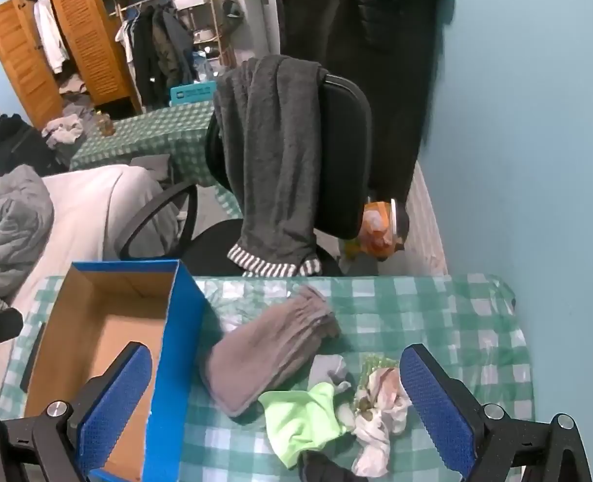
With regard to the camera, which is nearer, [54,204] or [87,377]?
[87,377]

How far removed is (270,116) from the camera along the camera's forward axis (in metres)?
0.617

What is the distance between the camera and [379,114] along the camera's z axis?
0.953 metres

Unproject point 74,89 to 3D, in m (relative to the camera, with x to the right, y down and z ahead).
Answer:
(-1.866, -1.369, 1.830)

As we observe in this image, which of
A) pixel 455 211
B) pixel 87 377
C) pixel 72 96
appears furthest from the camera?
pixel 72 96

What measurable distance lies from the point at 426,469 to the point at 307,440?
0.552ft

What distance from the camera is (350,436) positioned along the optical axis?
324 millimetres

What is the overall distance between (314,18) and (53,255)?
49.31 inches

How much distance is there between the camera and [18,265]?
807mm

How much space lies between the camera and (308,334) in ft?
1.226

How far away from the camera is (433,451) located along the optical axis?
0.969ft

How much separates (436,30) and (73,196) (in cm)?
158.6

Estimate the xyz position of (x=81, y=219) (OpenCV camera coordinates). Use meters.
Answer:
(-0.872, -0.107, 0.999)

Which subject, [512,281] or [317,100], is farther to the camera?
[317,100]

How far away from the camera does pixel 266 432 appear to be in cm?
33.5

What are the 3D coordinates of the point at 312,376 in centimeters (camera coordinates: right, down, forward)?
(2.2, 16.7, 34.7)

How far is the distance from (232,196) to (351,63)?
102.9cm

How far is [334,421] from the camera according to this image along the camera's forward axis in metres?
0.305

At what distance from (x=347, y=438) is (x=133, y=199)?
1212 mm

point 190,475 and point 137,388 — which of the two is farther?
point 190,475

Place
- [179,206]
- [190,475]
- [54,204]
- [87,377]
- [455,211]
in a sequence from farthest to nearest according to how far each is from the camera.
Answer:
[179,206] > [54,204] > [455,211] > [87,377] > [190,475]

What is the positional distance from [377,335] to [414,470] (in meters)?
0.206

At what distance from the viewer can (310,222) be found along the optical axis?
0.701 m
